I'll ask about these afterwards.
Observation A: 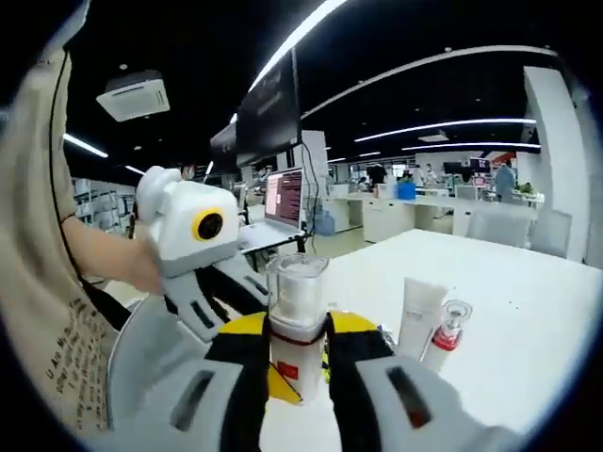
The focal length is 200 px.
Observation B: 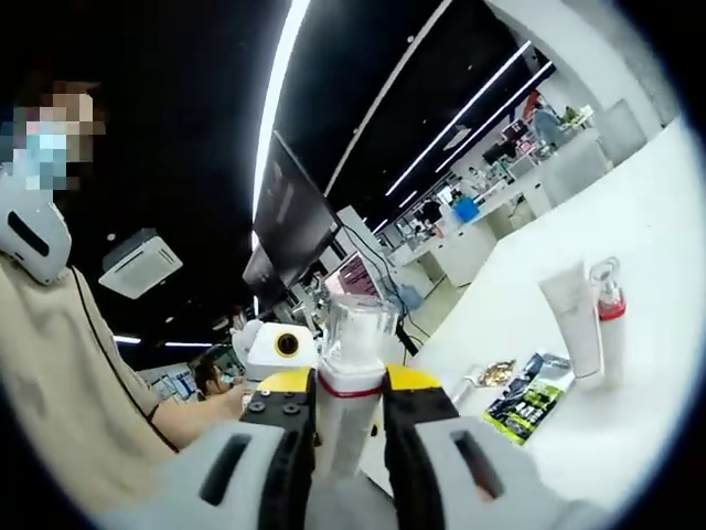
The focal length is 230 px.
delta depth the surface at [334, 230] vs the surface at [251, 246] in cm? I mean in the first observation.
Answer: 328.3 cm
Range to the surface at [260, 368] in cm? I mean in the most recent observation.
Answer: 19.9 cm
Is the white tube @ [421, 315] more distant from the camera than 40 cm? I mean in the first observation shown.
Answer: no
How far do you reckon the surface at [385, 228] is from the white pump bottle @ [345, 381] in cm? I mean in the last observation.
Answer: 563.0 cm
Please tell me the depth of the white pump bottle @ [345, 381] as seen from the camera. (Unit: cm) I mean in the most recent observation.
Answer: 9.3 cm
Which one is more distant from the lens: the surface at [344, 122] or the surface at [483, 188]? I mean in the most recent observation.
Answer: the surface at [483, 188]
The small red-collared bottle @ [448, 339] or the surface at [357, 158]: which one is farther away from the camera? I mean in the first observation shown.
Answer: the surface at [357, 158]
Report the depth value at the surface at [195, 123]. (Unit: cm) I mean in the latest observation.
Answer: 135.9 cm
